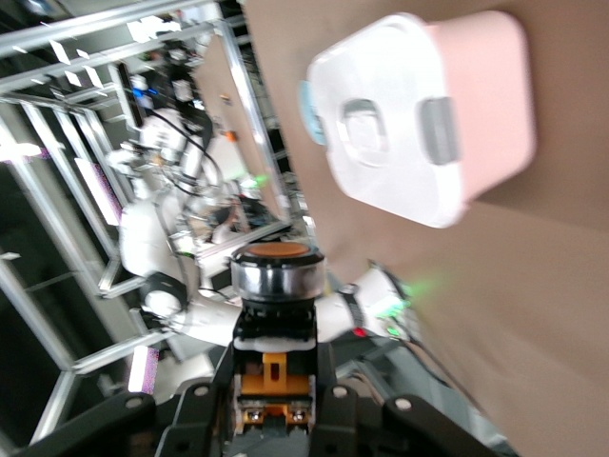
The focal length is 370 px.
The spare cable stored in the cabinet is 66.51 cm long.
Q: what is distance of pixel (445,330) to the camera
(Unit: millimetres) No need to be exact. Format: JSON
A: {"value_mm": 849}
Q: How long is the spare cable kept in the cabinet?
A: 66.51 cm
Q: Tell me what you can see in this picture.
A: A gripper in the foreground is at a round metallic object with an orange top, with a pink and white container on a brown surface, white robot arms and a metal frame beyond.
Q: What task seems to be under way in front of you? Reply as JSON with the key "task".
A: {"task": "handling a round metallic object with an orange top using the gripper"}
Q: Measure the spot at (276,314) to pixel (362,237), straight line. (Unit: millimetres) No need to be exact. Format: JSON
A: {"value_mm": 1019}
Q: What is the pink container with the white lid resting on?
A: The pink container is on the brown surface.
Q: Which is nearer to us in this shot, the spot at (276,314) or pixel (441,365)? Format: JSON
A: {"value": "spot at (276,314)"}
